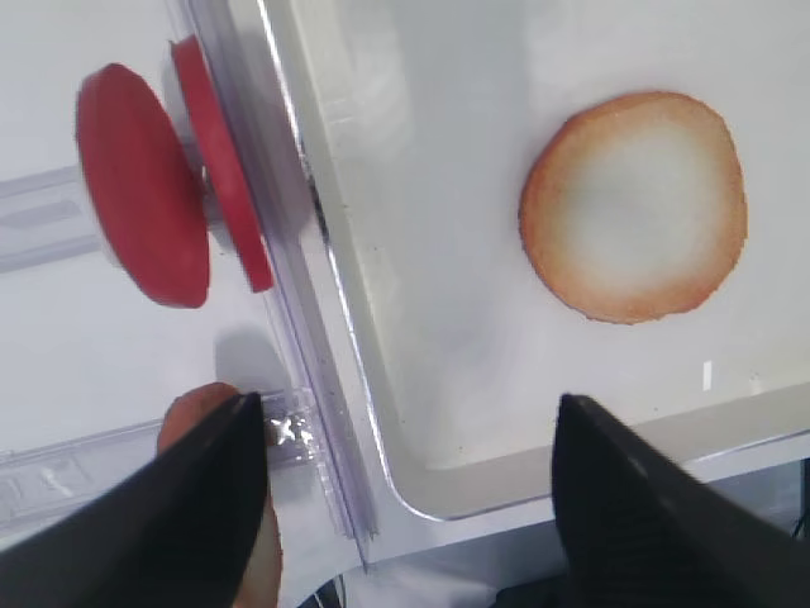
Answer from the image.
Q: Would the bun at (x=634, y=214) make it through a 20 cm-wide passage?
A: Yes.
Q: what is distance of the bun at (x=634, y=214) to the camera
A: Approx. 25.8 cm.
